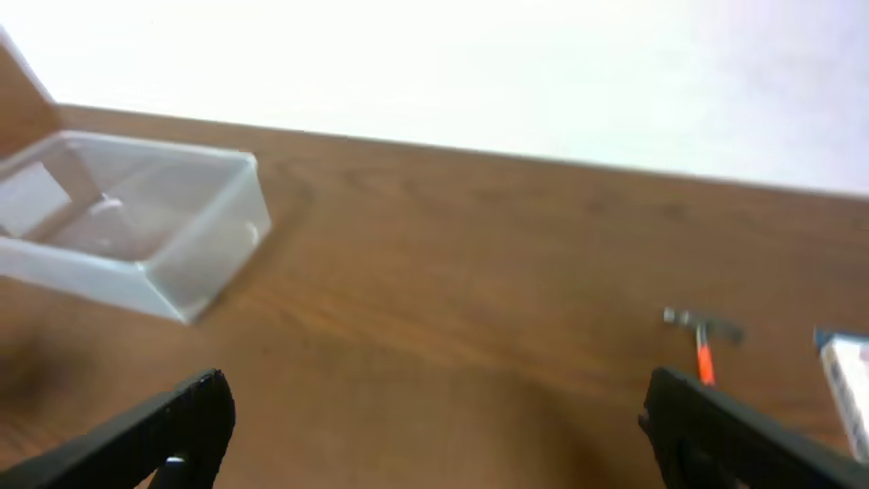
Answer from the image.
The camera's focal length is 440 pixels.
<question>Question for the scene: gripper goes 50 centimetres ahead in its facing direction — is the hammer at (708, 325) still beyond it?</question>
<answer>no</answer>
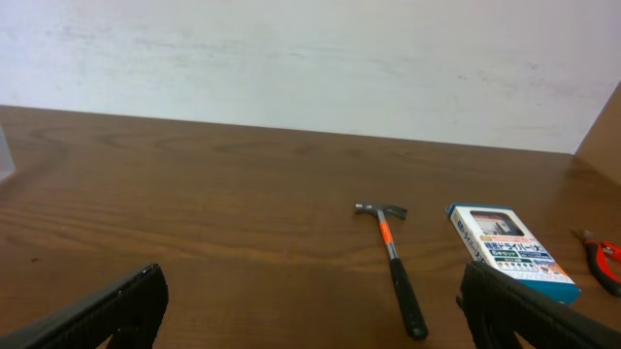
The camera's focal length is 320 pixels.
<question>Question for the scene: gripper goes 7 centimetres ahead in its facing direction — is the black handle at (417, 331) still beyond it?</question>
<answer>yes</answer>
